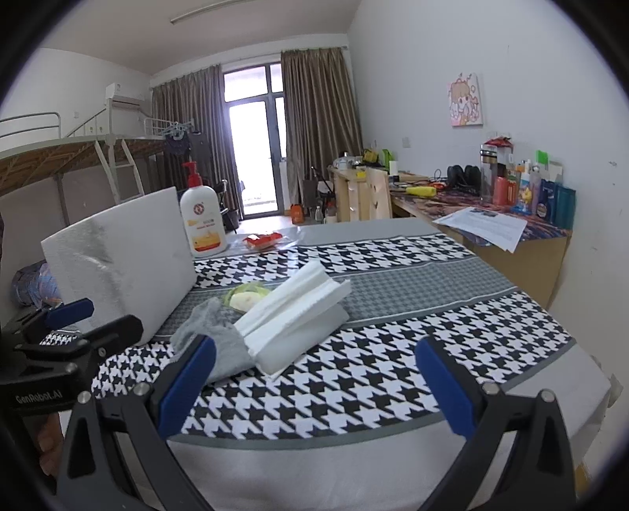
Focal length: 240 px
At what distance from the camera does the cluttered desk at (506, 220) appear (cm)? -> 52.4 cm
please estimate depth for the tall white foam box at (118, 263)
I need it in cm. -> 19.1 cm
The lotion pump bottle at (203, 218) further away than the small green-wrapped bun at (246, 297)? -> Yes
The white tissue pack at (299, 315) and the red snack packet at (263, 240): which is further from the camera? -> The red snack packet
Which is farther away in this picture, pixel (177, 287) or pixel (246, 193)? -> Pixel (246, 193)
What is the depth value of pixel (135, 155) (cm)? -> 235.8 cm
